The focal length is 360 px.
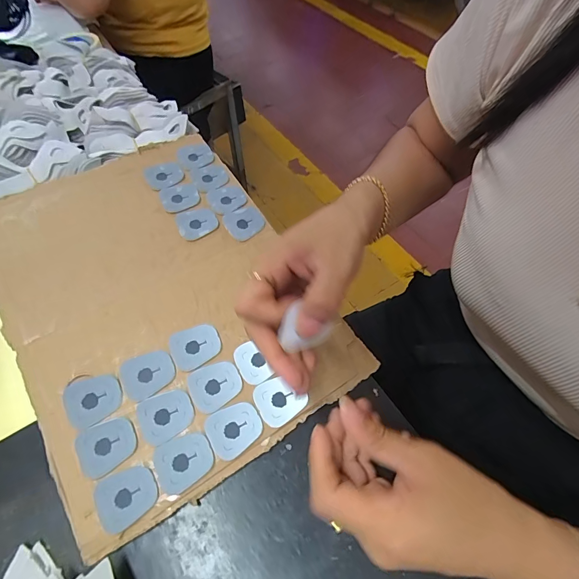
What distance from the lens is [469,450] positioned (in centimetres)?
35.9

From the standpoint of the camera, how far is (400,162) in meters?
0.35

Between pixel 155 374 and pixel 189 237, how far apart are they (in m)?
0.13

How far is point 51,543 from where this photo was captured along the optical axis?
23.8cm

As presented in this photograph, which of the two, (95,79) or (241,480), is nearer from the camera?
(241,480)

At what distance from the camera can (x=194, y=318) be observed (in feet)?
1.00

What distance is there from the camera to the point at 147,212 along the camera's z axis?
0.36m

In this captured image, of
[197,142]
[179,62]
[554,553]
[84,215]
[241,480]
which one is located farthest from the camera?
[179,62]

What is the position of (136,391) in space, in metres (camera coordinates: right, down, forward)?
(-0.116, 0.077, 0.273)

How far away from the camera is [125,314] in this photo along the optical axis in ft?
1.00

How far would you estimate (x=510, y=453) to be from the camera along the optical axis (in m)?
0.34

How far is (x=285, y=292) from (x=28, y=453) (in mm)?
231

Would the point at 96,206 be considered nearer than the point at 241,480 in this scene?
No

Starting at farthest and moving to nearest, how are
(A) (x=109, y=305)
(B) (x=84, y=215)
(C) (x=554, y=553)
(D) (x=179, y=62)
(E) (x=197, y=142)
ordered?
(D) (x=179, y=62) > (E) (x=197, y=142) > (B) (x=84, y=215) > (A) (x=109, y=305) > (C) (x=554, y=553)

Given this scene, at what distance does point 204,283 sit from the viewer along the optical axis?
0.32 m

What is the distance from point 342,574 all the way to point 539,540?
0.12 metres

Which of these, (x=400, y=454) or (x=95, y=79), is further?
(x=95, y=79)

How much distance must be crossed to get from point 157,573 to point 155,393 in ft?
0.37

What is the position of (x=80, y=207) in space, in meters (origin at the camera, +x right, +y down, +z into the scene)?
(-0.206, -0.081, 0.354)

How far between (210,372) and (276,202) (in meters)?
1.29

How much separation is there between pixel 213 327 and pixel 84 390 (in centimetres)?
10.5

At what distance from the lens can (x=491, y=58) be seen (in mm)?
222

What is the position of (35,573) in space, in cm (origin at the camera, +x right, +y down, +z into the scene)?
(-15.9, 17.7, 22.4)
